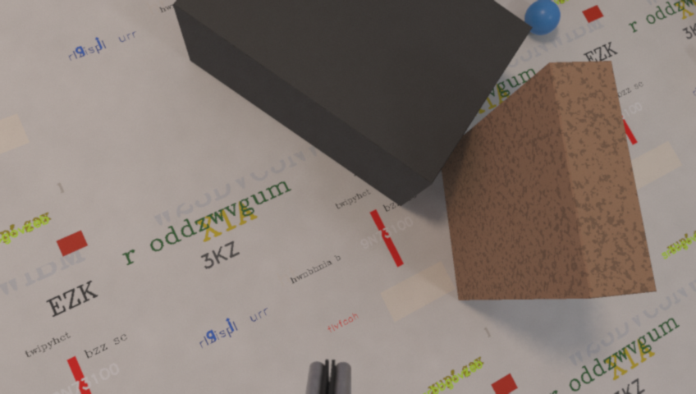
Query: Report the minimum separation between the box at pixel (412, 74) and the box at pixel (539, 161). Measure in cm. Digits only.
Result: 0.4
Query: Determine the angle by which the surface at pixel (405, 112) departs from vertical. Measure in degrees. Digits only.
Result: 90
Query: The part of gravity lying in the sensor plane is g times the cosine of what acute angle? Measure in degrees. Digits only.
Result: 76
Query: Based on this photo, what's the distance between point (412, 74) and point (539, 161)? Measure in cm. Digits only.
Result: 12.5
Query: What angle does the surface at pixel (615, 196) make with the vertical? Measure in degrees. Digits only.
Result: 90
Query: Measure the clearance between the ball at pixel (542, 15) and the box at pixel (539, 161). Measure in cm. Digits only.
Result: 13.1
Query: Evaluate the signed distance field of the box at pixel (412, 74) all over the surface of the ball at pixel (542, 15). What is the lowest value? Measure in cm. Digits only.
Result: 6.0
